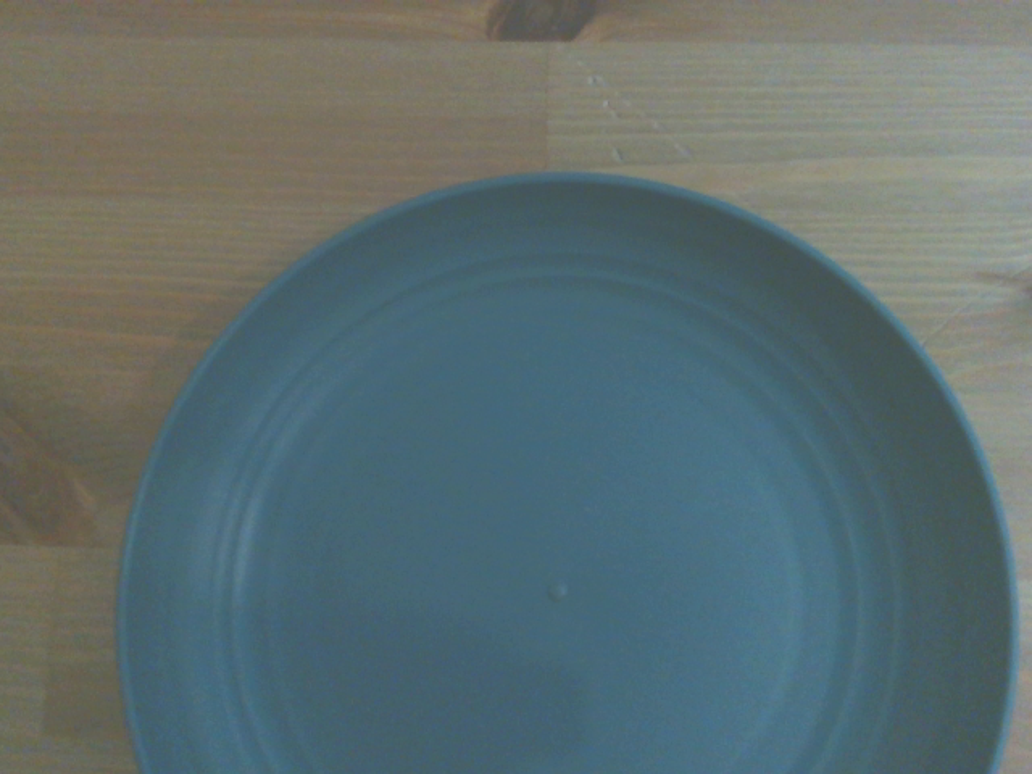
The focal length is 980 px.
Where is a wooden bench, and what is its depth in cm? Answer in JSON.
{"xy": [242, 144], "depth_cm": 27.1}
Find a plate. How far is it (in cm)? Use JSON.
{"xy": [565, 499], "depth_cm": 24.7}
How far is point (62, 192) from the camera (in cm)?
26.9
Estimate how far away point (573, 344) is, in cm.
25.1
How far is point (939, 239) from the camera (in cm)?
26.2
